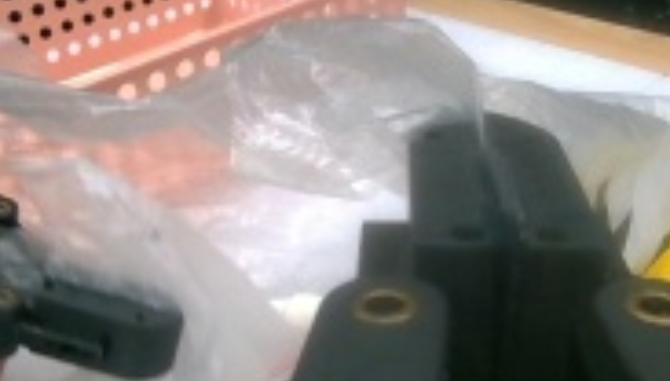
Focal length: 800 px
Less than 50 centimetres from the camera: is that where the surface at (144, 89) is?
yes
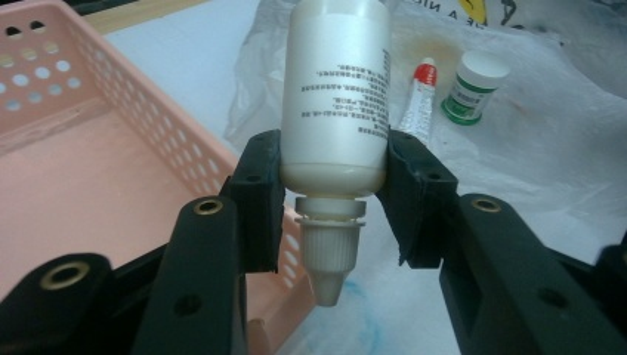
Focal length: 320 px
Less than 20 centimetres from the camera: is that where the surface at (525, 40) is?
no
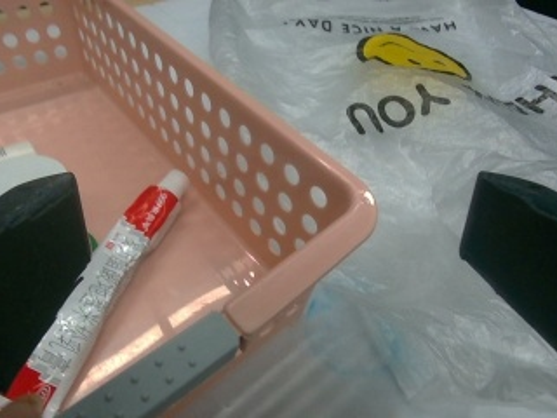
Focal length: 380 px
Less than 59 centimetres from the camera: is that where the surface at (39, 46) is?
yes
